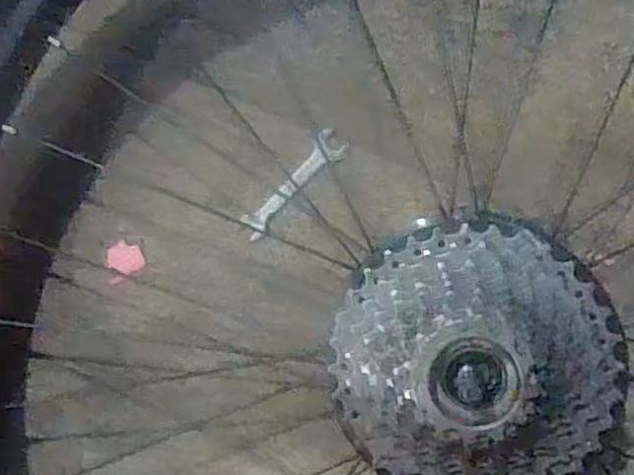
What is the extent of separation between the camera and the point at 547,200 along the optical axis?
0.440 metres

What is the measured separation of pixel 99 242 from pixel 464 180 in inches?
9.20

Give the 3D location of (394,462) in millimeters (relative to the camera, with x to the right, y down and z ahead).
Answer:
(35, 102, 320)

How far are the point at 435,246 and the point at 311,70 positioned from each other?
7.42 inches

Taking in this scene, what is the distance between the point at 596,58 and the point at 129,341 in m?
0.339

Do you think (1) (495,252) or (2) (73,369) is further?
(2) (73,369)

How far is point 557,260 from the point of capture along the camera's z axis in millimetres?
314

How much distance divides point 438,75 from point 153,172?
19.1 centimetres

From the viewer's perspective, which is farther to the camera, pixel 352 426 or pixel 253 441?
pixel 253 441

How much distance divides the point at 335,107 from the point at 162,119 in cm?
11.2

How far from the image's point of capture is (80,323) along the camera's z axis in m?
0.444

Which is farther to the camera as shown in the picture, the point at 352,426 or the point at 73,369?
the point at 73,369

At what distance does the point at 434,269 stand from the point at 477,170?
142 millimetres

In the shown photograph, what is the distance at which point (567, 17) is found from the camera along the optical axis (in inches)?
17.64

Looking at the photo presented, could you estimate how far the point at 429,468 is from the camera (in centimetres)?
31.1

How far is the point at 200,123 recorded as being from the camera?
45.7cm

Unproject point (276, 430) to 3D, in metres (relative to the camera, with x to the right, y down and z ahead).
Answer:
(-0.025, 0.117, 0.428)

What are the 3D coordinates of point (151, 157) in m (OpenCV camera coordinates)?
(-0.107, -0.052, 0.459)

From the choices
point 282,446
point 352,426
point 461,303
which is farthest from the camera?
point 282,446

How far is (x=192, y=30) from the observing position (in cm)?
46.5

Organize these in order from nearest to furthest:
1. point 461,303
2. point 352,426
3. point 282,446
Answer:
point 461,303
point 352,426
point 282,446

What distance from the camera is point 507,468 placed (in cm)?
30.4

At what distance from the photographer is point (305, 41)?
46.2cm
